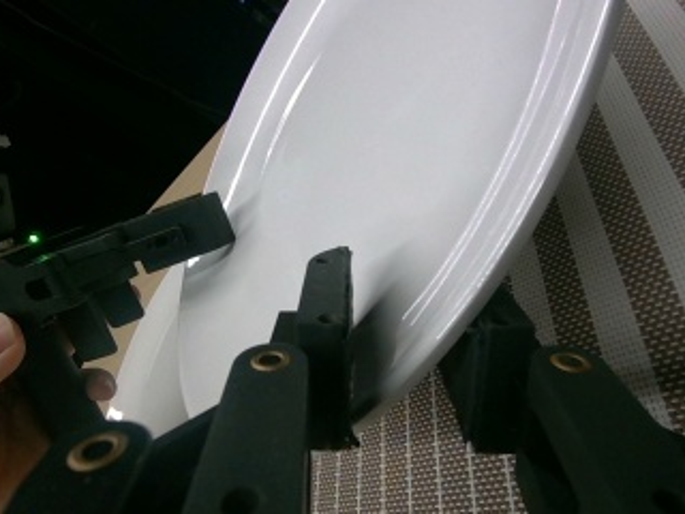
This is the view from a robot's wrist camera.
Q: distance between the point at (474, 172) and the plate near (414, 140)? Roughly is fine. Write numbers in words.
Four centimetres.
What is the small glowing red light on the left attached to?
The small glowing light on the left is green, not red, and it appears by the dark gripper there.
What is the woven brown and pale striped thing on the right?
a woven mat
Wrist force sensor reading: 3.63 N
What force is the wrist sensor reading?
3.63 N
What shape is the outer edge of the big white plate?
The plate has a smooth, curved edge that looks oval from this angle.
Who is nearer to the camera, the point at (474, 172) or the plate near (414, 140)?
The point at (474, 172).
